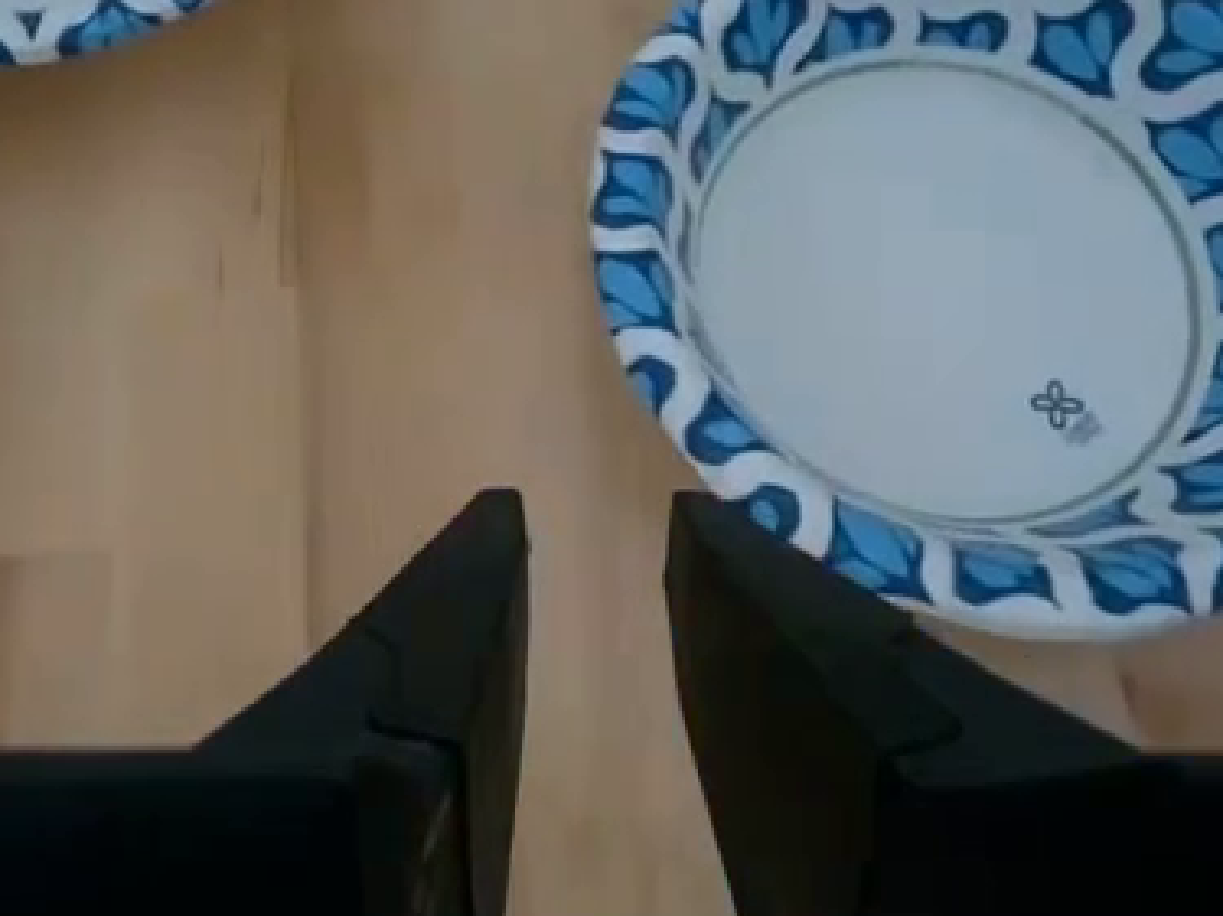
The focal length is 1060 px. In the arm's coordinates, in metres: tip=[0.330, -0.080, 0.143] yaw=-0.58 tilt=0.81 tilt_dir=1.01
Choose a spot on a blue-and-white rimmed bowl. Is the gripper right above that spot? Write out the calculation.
Blue-and-white rimmed bowl: at (1006, 233)
Going straight down, the gripper lands at: (585, 728)
Gap right in the picture ≈ 0.113 m
Gap up in the picture ≈ 0.123 m
Picture right, in the arm's axes = (cos(yaw), sin(yaw)) = (cos(-0.58), sin(-0.58)) = (0.836, -0.548)
Picture up, in the arm's axes = (-sin(yaw), cos(yaw)) = (0.548, 0.836)
Move = gap right * picture right + gap up * picture up = 0.113 * (0.836, -0.548) + 0.123 * (0.548, 0.836) = (0.162, 0.041) m
Goal = tip + move = (0.330, -0.080) + (0.162, 0.041) = (0.492, -0.039) m
Length of the move = sqrt(0.162^2 + 0.041^2) = 0.167 m
Lined up (within 0.02 m)? 0.167 >= 0.02, so no
